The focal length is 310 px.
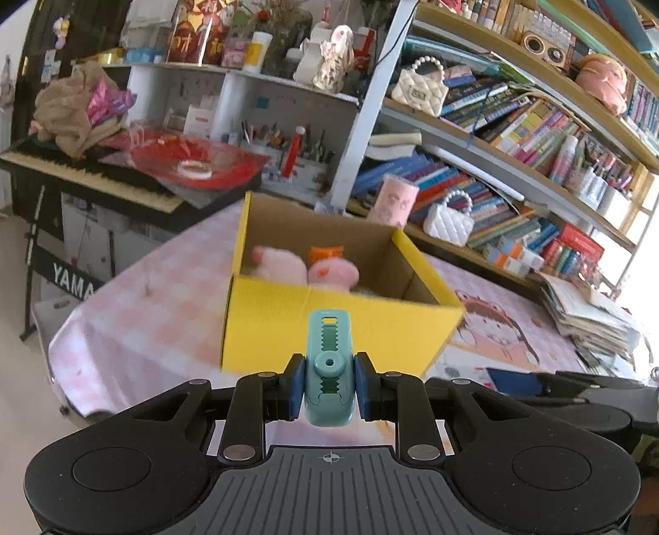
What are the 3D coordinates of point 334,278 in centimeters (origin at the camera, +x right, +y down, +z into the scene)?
(0.6, 1.2, 36.5)

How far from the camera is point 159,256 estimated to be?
41.8 centimetres

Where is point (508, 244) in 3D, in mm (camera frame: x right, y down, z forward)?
(497, -70, 772)

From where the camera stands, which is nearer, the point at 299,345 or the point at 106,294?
the point at 299,345

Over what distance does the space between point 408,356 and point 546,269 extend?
823mm

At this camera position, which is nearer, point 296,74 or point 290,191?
point 296,74

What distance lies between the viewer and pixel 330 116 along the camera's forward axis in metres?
0.94

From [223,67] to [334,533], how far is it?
987mm

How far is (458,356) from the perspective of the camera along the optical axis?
43.4 cm

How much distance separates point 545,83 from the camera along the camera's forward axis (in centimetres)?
62.2

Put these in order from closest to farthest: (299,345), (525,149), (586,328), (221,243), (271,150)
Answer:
(299,345) → (221,243) → (586,328) → (525,149) → (271,150)

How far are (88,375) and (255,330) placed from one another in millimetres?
279

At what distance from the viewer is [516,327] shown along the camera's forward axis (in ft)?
1.94

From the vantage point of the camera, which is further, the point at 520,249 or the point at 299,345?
the point at 520,249

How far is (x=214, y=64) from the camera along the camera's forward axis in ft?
2.43

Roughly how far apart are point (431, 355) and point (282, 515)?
1.067 ft

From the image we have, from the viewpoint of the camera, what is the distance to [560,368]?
0.50m

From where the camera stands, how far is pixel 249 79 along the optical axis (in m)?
0.84

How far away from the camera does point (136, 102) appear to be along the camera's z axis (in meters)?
0.82

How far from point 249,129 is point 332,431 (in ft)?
2.85

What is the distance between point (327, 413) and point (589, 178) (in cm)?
90.8

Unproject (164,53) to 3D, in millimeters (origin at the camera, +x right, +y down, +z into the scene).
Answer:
(-490, -646, 681)

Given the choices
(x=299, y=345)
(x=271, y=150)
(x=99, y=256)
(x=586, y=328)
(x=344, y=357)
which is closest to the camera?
(x=344, y=357)
